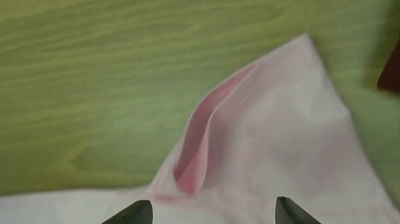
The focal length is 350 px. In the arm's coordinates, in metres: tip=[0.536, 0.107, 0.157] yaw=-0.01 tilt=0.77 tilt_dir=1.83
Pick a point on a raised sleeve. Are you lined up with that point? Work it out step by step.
Raised sleeve: pixel (250, 124)
Spot straight below the gripper: (257, 166)
Error right in the picture ≈ -0.005 m
Error up in the picture ≈ 0.031 m
Picture right, in the arm's axes = (cos(yaw), sin(yaw)) = (cos(-0.01), sin(-0.01)) = (1.000, -0.010)
Picture up, in the arm's axes = (-sin(yaw), cos(yaw)) = (0.010, 1.000)
Move = error right × picture right + error up × picture up = -0.005 × (1.000, -0.010) + 0.031 × (0.010, 1.000) = (-0.005, 0.031) m
Target = tip + move = (0.536, 0.107) + (-0.005, 0.031) = (0.531, 0.138) m
Distance to move = √((-0.005)² + 0.031²) = 0.031 m
Lined up (within 0.02 m)? 0.031 ≥ 0.02, so no
